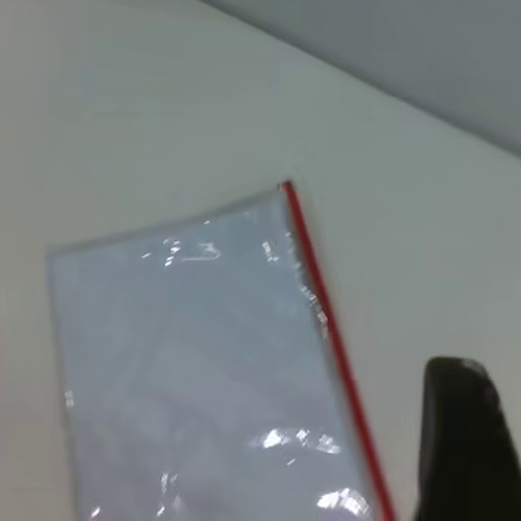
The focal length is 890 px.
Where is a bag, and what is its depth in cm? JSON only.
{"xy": [199, 373], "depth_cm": 74.5}
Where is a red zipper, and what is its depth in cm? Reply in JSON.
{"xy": [334, 334], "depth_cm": 76.2}
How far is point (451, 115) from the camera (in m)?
0.88
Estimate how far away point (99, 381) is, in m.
0.74
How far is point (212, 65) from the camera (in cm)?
92.8
